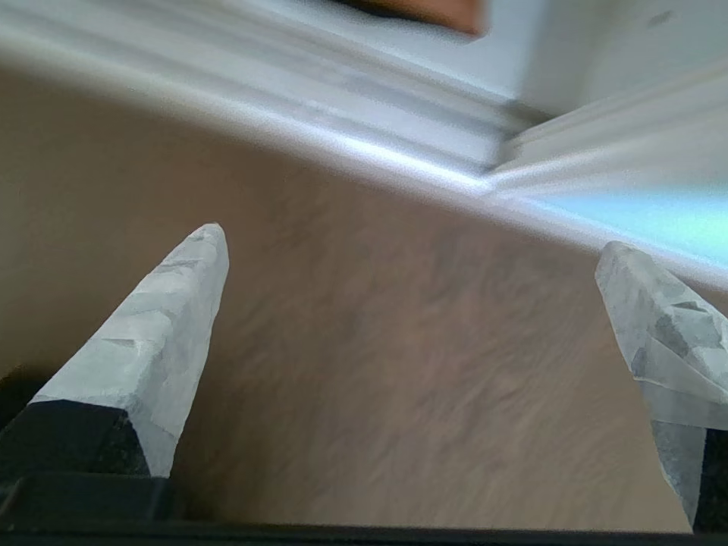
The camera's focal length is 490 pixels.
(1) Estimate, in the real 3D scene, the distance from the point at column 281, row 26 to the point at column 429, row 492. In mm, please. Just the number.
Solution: 516
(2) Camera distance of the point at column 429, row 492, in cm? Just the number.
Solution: 56.9
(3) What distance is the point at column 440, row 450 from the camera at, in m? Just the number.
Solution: 0.568
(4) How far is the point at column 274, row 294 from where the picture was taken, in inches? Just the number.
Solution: 20.3
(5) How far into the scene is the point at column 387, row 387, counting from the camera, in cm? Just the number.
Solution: 54.8
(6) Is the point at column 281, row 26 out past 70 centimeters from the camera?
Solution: no
